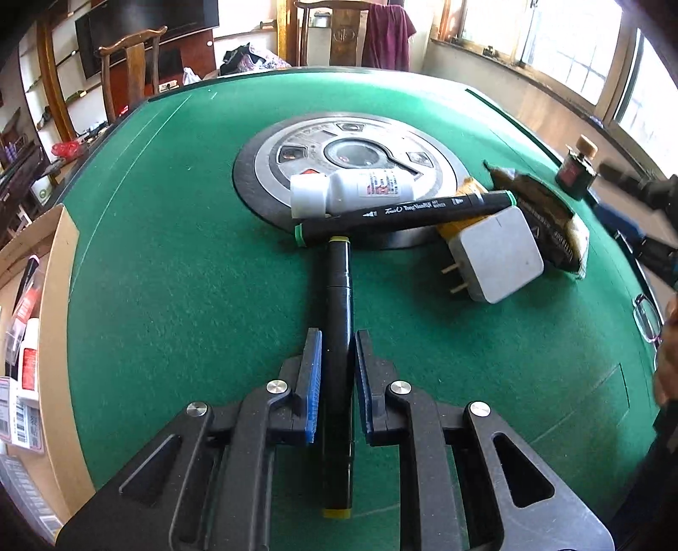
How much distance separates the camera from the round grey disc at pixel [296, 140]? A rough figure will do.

24 cm

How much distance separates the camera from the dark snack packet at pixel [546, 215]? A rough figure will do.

14 cm

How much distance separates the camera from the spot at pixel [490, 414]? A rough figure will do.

6 cm

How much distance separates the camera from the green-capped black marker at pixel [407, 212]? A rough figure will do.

14 cm

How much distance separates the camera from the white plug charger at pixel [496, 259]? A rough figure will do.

13 cm

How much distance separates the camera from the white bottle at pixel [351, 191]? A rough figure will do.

15 cm

